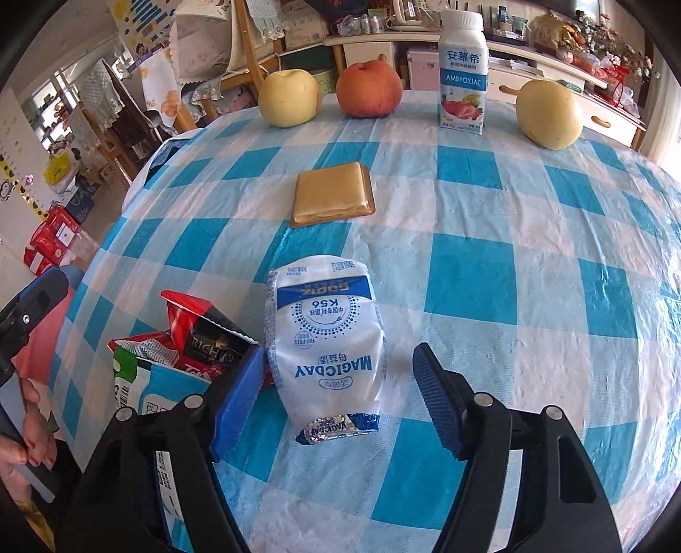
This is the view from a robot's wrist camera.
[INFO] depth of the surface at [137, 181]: 32.1 cm
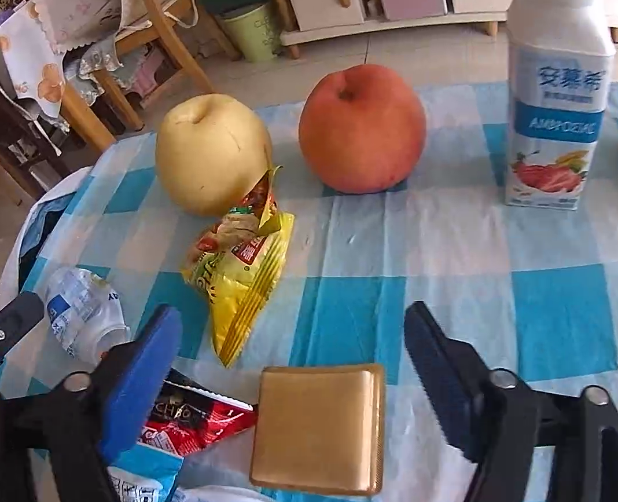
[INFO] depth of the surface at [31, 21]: 73.6 cm
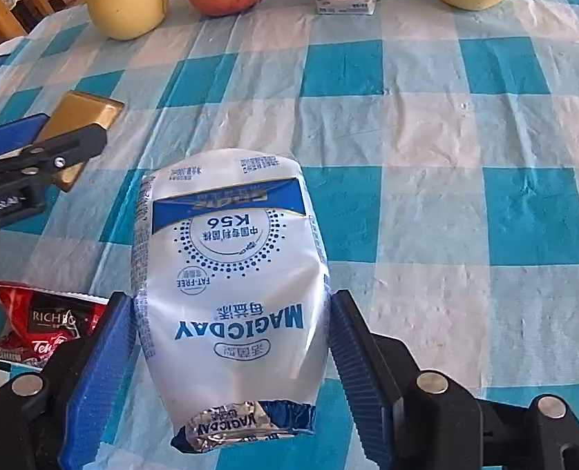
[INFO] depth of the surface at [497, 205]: 20.0 cm
